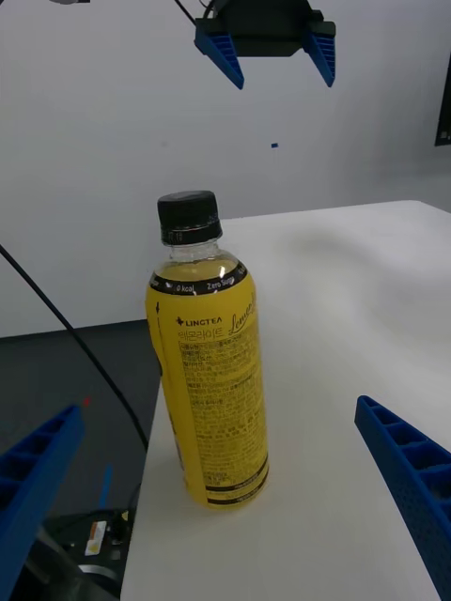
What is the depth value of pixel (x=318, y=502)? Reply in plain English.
247 millimeters.
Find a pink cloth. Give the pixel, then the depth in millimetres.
The camera can't see the pink cloth from here.
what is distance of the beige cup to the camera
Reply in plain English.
I can't answer that: there isn't a beige cup in the photo.
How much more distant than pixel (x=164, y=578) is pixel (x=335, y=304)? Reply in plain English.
By about 289 millimeters.
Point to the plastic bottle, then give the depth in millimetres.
(x=209, y=362), 194 millimeters
